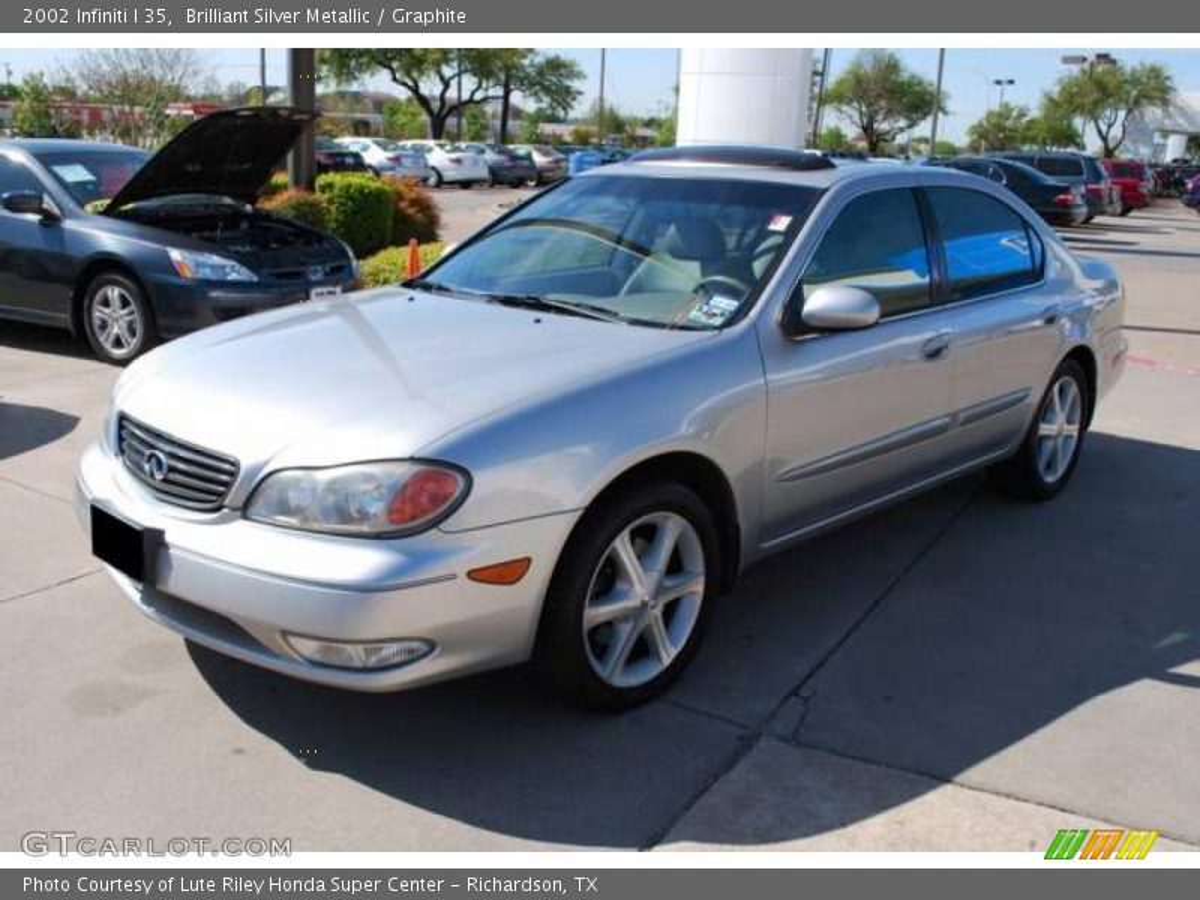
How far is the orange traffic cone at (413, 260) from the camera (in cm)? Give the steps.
Opposite edges: (414, 237), (413, 276)
Real size ≈ 32.0 cm
Size in pixels = √((414 - 413)² + (276 - 237)²) = 39 px
Focal length ≈ 1180 px
Distance from the camera = focal length · real size / size in pixels = 1180 · 32.0 / 39 = 968.2 cm
